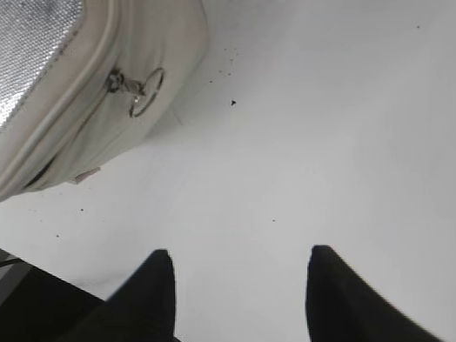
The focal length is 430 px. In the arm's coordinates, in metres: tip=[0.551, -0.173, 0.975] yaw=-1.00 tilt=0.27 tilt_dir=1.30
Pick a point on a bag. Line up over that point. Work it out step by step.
Bag: pixel (166, 44)
Where the gripper would land: (284, 169)
Offset right in the image ≈ -0.066 m
Offset up in the image ≈ 0.079 m
Image right, in the arm's axes = (cos(yaw), sin(yaw)) = (cos(-1.00), sin(-1.00)) = (0.540, -0.841)
Image up, in the arm's axes = (-sin(yaw), cos(yaw)) = (0.841, 0.540)
Move = offset right * image right + offset up * image up = -0.066 * (0.540, -0.841) + 0.079 * (0.841, 0.540) = (0.031, 0.098) m
New position = tip + move = (0.551, -0.173) + (0.031, 0.098) = (0.582, -0.075) m
Length of the move = sqrt(0.031^2 + 0.098^2) = 0.103 m
Lined up to begin with (within 0.02 m)? 0.103 >= 0.02, so no
